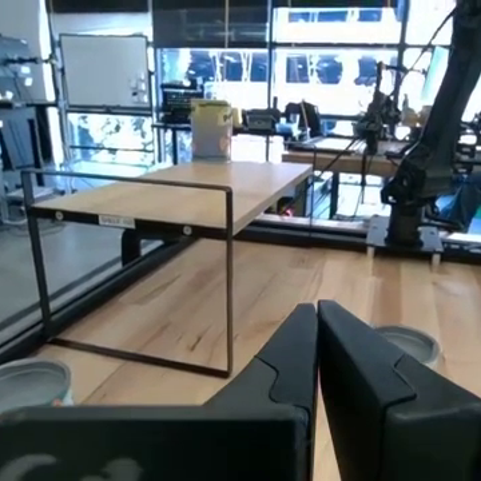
[request] What three-part shift, in the hand's frame, reaches the can at pixel (27, 382)? Roughly is fine.
[reply] left by 19 centimeters, then down by 15 centimeters, then forward by 16 centimeters
